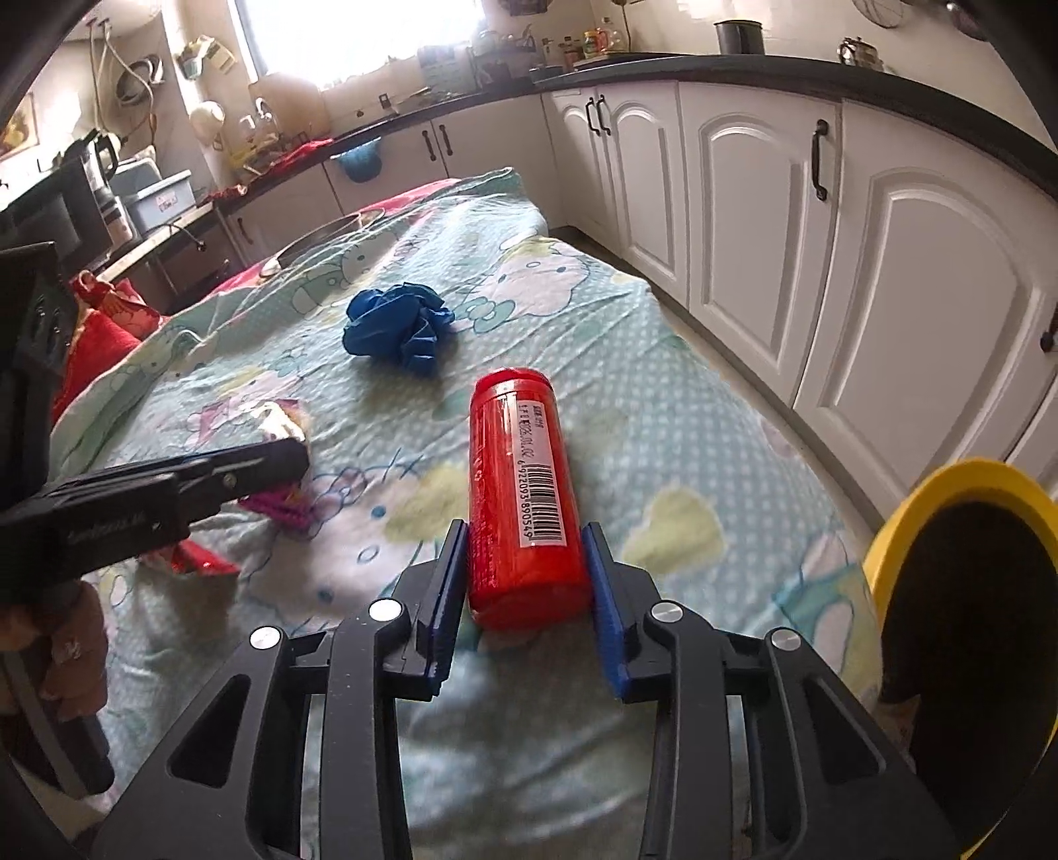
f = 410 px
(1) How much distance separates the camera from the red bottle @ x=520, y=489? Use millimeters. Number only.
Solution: 110
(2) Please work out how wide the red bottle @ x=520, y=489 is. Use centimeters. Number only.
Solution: 3.0
